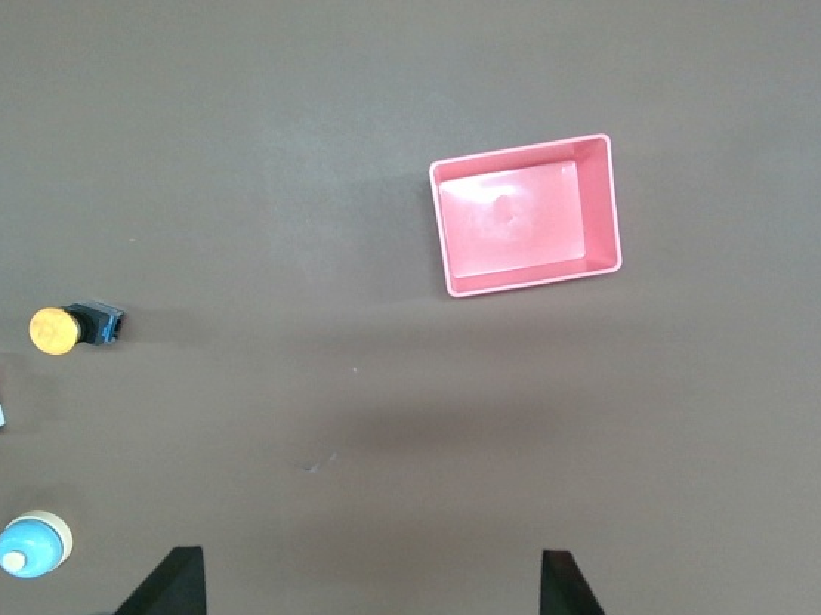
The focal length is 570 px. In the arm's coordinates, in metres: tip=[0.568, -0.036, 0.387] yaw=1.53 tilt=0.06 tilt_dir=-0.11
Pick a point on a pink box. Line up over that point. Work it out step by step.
Pink box: pixel (525, 215)
Where the gripper would land: (402, 349)
Error right in the image ≈ 0.115 m
Error up in the image ≈ 0.125 m
Image right, in the arm's axes = (cos(yaw), sin(yaw)) = (cos(1.53), sin(1.53)) = (0.041, 0.999)
Image up, in the arm's axes = (-sin(yaw), cos(yaw)) = (-0.999, 0.041)
Move = error right × image right + error up × image up = 0.115 × (0.041, 0.999) + 0.125 × (-0.999, 0.041) = (-0.120, 0.120) m
Goal = tip + move = (0.568, -0.036) + (-0.120, 0.120) = (0.448, 0.084) m
Distance to move = √((-0.120)² + 0.120²) = 0.170 m
Lined up to begin with (within 0.02 m)? 0.170 ≥ 0.02, so no
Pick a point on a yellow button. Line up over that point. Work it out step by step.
Yellow button: pixel (52, 328)
Where the gripper would land: (402, 349)
Error right in the image ≈ -0.286 m
Error up in the image ≈ 0.031 m
Image right, in the arm's axes = (cos(yaw), sin(yaw)) = (cos(1.53), sin(1.53)) = (0.041, 0.999)
Image up, in the arm's axes = (-sin(yaw), cos(yaw)) = (-0.999, 0.041)
Move = error right × image right + error up × image up = -0.286 × (0.041, 0.999) + 0.031 × (-0.999, 0.041) = (-0.043, -0.284) m
Goal = tip + move = (0.568, -0.036) + (-0.043, -0.284) = (0.525, -0.320) m
Distance to move = √((-0.043)² + (-0.284)²) = 0.287 m
Lined up to begin with (within 0.02 m)? 0.287 ≥ 0.02, so no
